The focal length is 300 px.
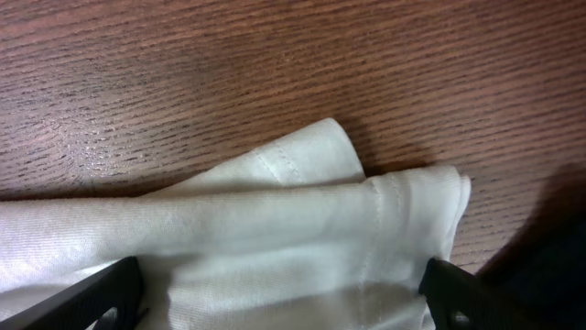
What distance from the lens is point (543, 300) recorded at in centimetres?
9.1

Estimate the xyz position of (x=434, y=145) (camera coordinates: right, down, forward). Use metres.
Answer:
(0.045, -0.006, 0.093)

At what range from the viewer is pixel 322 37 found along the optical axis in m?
0.090

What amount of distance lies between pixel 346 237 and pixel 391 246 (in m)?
0.014

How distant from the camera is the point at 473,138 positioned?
91mm

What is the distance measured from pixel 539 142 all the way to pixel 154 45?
0.407 feet

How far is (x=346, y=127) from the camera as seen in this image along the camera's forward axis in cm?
9.4

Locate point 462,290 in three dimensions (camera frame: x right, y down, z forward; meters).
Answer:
(0.045, 0.033, 0.076)

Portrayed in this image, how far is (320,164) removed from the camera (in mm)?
92

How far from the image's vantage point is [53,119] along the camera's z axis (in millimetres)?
102

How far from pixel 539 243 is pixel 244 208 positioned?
95 millimetres

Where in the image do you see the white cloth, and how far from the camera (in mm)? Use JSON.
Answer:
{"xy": [302, 228], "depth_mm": 91}

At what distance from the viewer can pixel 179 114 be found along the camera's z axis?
0.320 ft

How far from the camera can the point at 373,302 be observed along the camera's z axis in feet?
0.315
